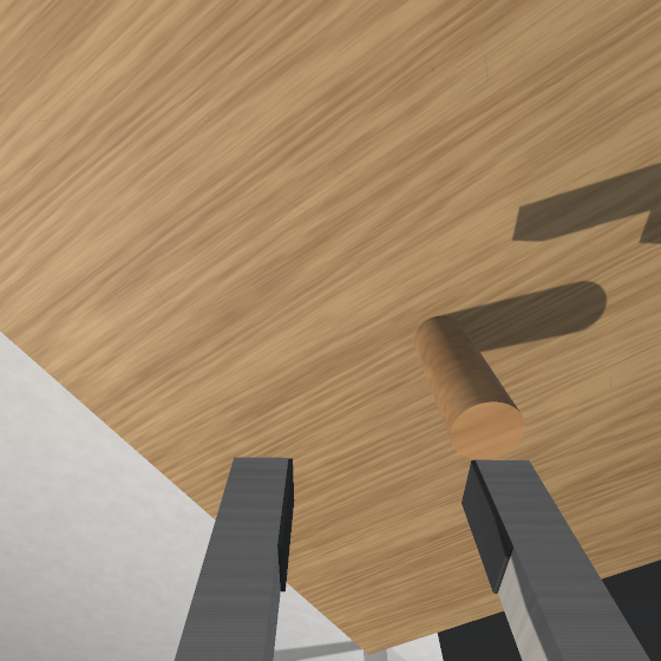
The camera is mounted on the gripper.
What's the camera's distance to pixel (554, 446) in m? Format: JSON
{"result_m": 0.261}
Next, the distance between the cylinder located at (466, 391) and pixel (449, 181). I need it in m. Format: JSON
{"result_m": 0.099}
Can you see whether the cylinder located at (466, 391) or pixel (393, 544) is farther from the camera? Format: JSON
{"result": "pixel (393, 544)"}
How far are pixel (554, 446) and pixel (393, 544) from each other in m? Format: JSON
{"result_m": 0.140}
which is nearer, pixel (156, 338) or pixel (449, 181)
Format: JSON
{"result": "pixel (449, 181)"}
Estimate the camera's range to pixel (26, 91). I need it in m. Format: JSON
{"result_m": 0.172}
Camera-to-pixel (658, 517) range in m? Format: JSON
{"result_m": 0.291}
depth from camera for pixel (63, 584)
I need it in m. Format: JSON
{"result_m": 1.717}
